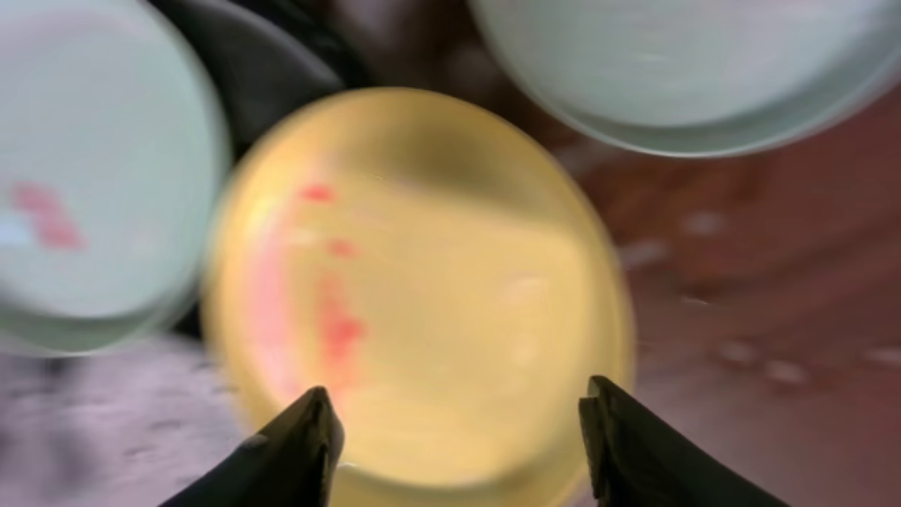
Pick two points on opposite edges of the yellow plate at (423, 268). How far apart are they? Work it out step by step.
Physical size ≈ 20.8 cm
Edge pixels: (204, 297), (628, 297)
Size in the image = 628 - 204 = 424 px
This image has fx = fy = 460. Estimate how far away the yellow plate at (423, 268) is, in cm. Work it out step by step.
Distance = focal length · physical size / size in the image = 460 · 20.8 / 424 = 22.6 cm
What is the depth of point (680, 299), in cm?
20.5
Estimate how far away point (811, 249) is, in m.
0.195
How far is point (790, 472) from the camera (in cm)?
20.4
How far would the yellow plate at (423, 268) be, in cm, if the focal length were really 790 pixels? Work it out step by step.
Distance = focal length · physical size / size in the image = 790 · 20.8 / 424 = 38.8 cm
